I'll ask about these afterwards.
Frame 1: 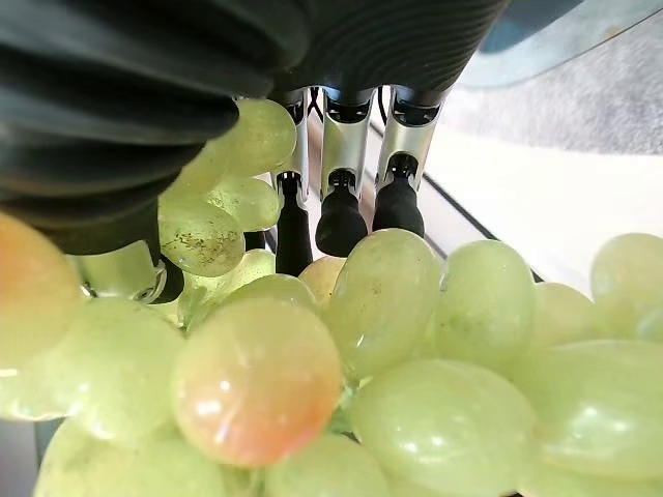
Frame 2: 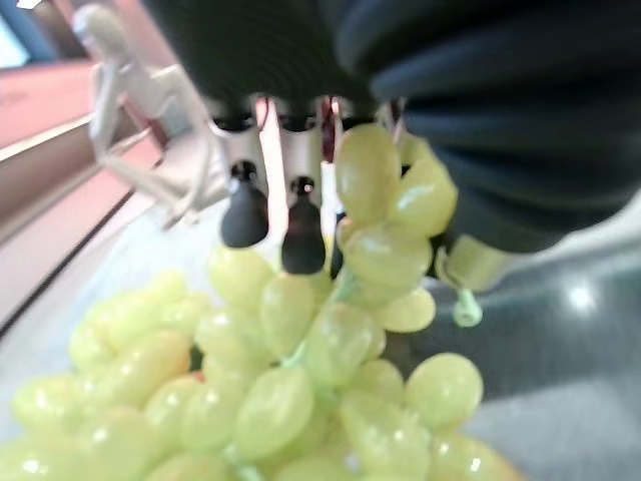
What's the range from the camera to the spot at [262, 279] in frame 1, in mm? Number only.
79
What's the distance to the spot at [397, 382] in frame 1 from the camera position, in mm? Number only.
61
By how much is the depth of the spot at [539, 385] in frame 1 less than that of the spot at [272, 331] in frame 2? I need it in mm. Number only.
43
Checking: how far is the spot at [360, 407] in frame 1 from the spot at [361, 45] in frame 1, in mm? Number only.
64
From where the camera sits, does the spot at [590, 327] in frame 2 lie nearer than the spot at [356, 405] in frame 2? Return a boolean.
False
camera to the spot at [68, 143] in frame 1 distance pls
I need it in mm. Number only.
39
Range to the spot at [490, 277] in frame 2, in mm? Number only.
94
